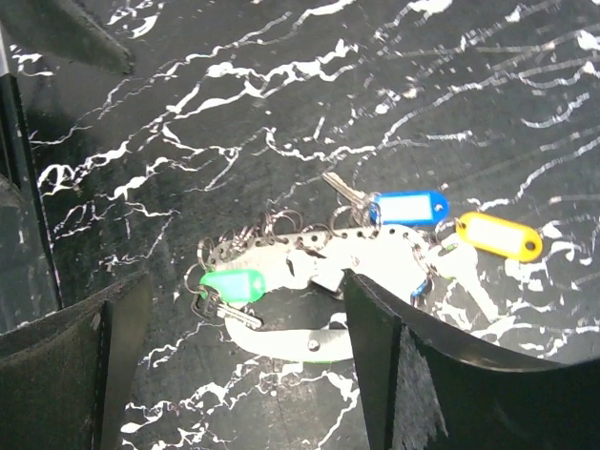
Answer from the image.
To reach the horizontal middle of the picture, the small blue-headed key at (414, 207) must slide left.
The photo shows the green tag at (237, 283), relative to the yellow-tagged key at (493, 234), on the left.
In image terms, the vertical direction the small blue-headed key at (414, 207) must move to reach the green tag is down.
